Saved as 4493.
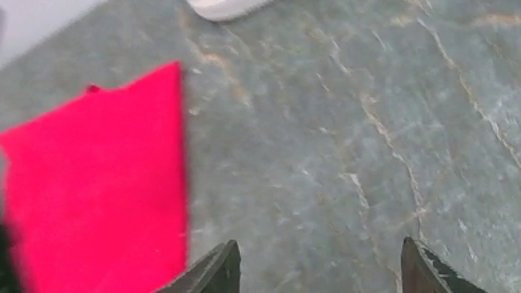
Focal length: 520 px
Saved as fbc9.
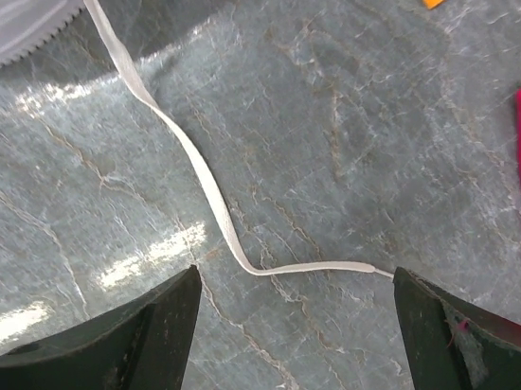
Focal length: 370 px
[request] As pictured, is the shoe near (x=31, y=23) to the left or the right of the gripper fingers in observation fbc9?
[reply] left
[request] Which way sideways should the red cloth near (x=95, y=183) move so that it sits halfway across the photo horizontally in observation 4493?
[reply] right
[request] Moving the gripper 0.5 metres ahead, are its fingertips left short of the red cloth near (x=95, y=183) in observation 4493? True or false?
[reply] false
